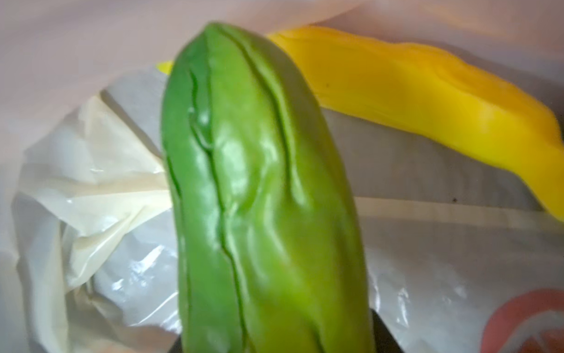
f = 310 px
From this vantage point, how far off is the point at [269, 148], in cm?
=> 6.1 cm
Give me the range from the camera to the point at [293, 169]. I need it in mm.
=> 61 mm
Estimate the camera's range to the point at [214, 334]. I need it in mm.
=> 63 mm
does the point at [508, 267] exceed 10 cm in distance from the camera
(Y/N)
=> Y
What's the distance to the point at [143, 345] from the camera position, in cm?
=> 17.2 cm
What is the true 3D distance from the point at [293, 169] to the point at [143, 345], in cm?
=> 15.9 cm
